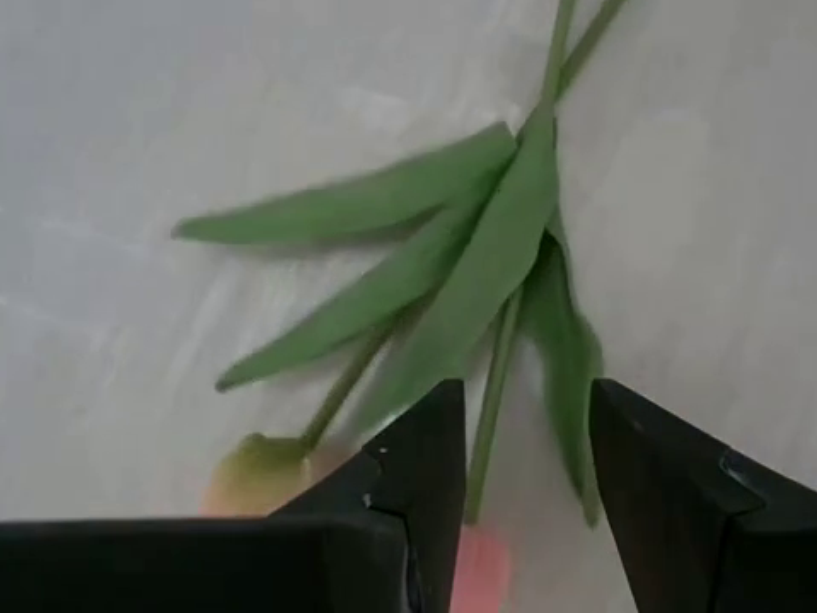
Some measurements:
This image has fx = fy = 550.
In the gripper's own frame, the stem at pixel (510, 313)'s up/down displacement from the approach line is 0.3 cm up.
The along-axis distance from the fingertips to the stem at pixel (510, 313) works out to 4.7 cm.
